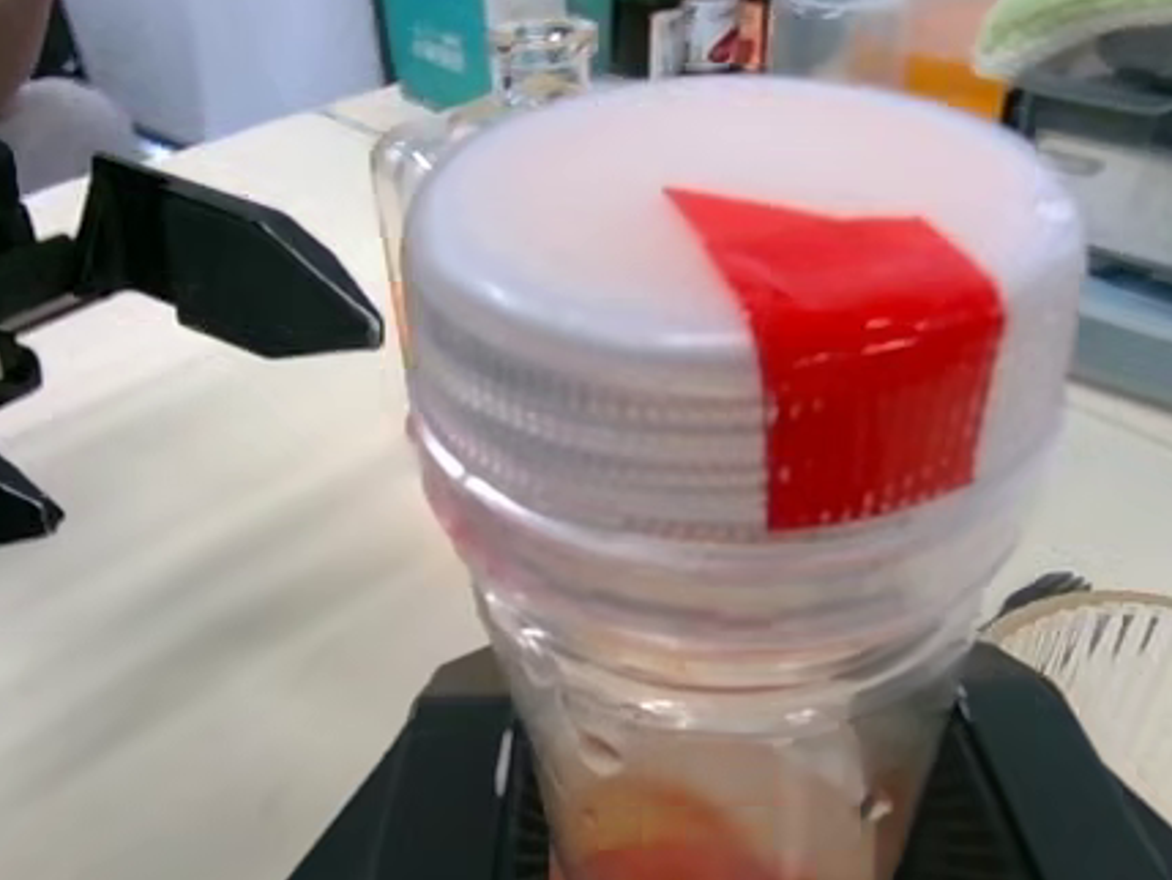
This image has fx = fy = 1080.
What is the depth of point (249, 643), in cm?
31.2
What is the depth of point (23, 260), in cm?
19.7
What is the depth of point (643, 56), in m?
0.55
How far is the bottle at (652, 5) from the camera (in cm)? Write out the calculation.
Real size ≈ 3.5 cm
Opposite edges: (613, 5), (681, 5)
Size in pixels = 681 - 613 = 68 px
Distance = focal length * real size / size in pixels = 1080 * 3.5 / 68 = 55.6 cm
